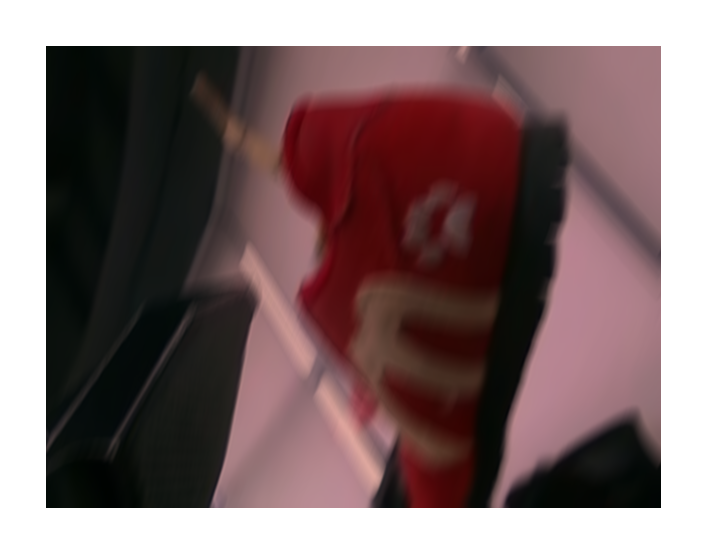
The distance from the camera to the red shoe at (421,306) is 14 cm.
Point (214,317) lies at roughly 9 cm from the camera.
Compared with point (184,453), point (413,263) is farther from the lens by 6 cm.
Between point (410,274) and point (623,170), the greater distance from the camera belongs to point (623,170).
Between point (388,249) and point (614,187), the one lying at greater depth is point (614,187).
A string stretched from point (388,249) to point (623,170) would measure 98 cm.
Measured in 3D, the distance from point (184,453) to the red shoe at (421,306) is 7 cm.
